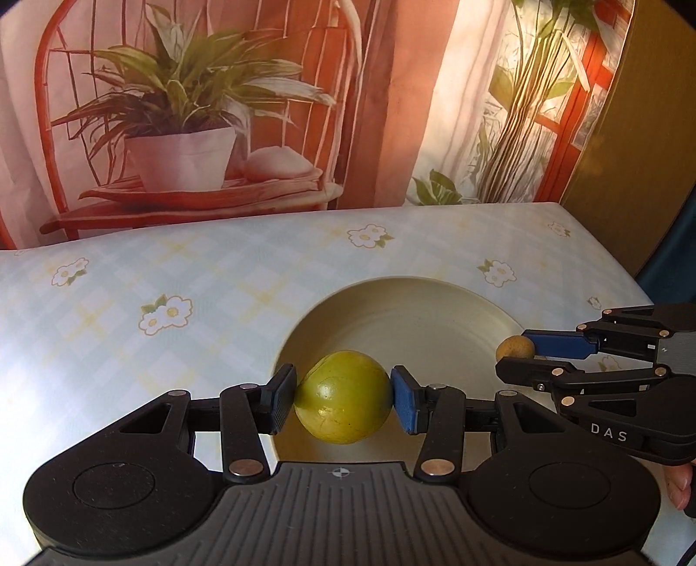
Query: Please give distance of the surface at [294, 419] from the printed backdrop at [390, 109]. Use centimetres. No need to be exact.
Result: 38
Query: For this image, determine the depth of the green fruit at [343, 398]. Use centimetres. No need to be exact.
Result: 12
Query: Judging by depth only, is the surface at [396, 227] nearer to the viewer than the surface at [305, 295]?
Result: No.
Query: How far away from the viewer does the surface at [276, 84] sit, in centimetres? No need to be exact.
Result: 30
